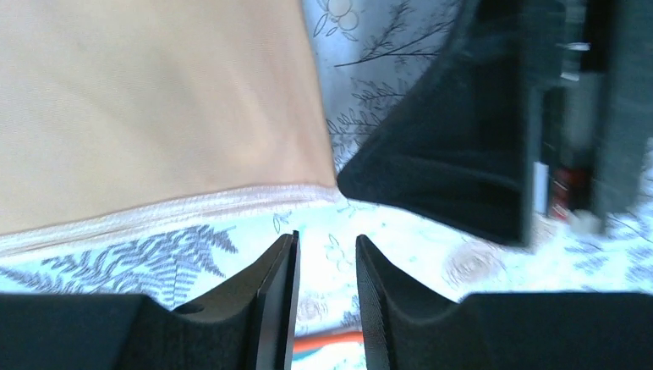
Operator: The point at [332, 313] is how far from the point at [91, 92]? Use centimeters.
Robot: Close to 17.6 cm.
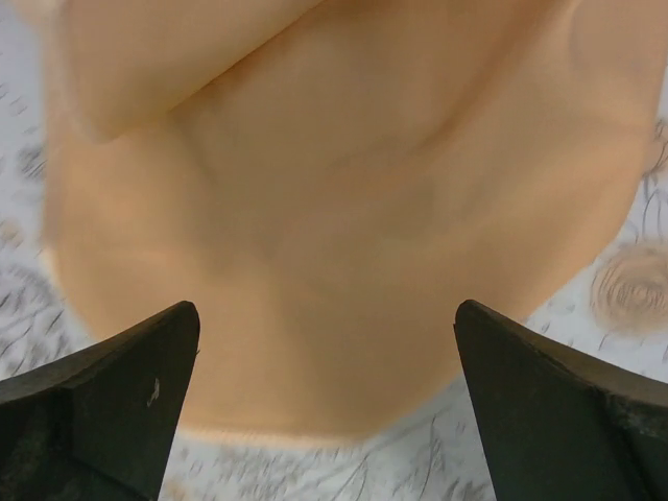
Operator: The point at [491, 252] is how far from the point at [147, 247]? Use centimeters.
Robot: Close to 15.2 cm.
